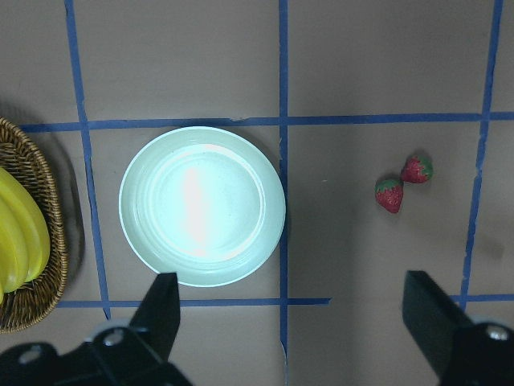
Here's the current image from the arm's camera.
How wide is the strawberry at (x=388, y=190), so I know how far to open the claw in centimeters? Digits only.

3.1

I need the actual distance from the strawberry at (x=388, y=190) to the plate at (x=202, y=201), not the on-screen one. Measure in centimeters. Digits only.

22.2

